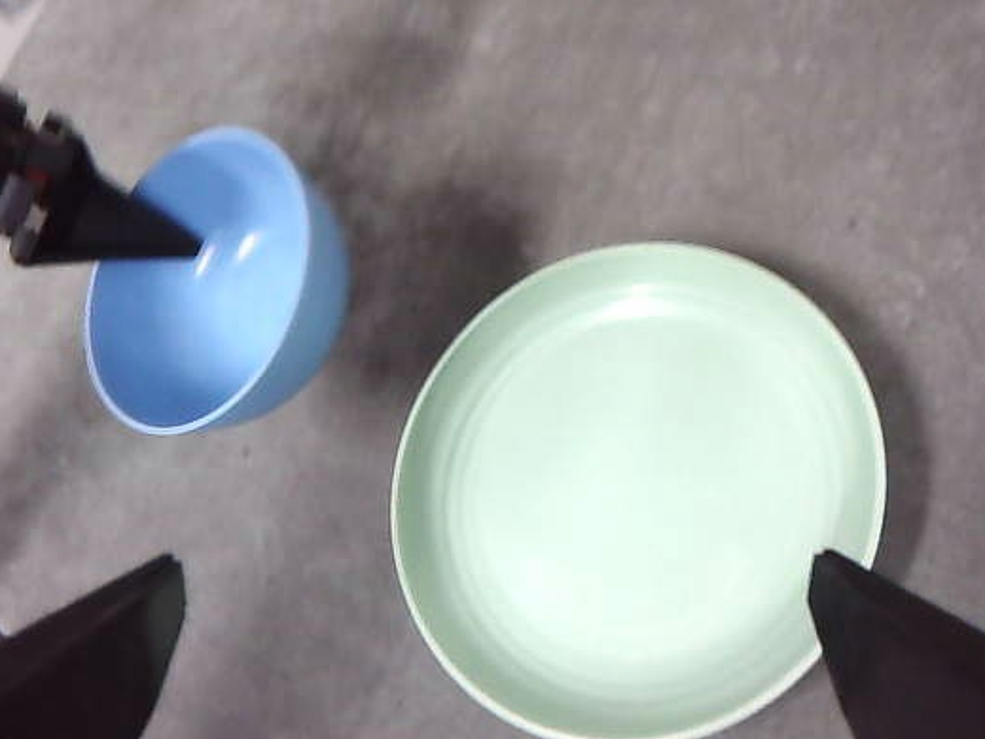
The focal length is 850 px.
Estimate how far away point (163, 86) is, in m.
0.629
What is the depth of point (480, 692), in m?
0.330
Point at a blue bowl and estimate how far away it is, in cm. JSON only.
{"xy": [201, 340], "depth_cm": 41.4}
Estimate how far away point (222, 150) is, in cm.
39.0
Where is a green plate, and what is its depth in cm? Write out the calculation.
Position in the image: (639, 444)
Edge pixels: (509, 721), (762, 268)
Apparent span = √((762 - 509)² + (721 - 268)²) = 519 px
True span ≈ 19.7 cm
Distance = focal length × true span / apparent span = 850 × 19.7 / 519 = 32.3 cm
